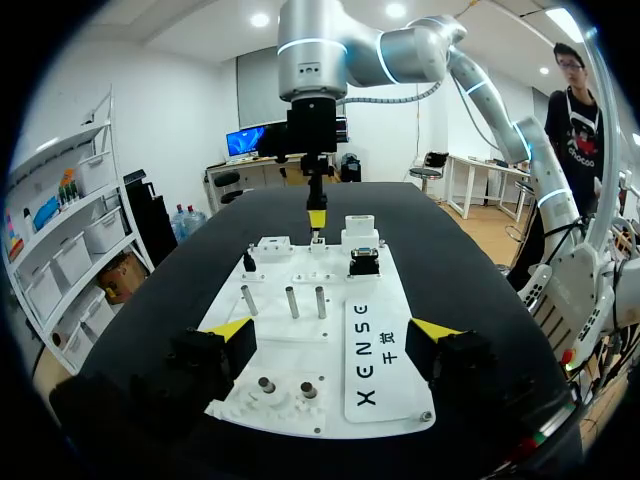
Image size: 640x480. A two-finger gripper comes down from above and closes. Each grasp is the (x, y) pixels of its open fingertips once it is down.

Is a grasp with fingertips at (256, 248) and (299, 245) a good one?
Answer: Yes

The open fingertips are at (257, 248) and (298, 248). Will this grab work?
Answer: Yes

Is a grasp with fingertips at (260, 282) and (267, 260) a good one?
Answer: No

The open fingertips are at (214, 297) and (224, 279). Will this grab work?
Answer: No

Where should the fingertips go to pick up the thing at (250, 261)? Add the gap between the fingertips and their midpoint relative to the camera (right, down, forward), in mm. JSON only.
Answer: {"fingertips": [[247, 283], [256, 261]], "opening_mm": 53, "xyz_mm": [-113, 40, 290]}

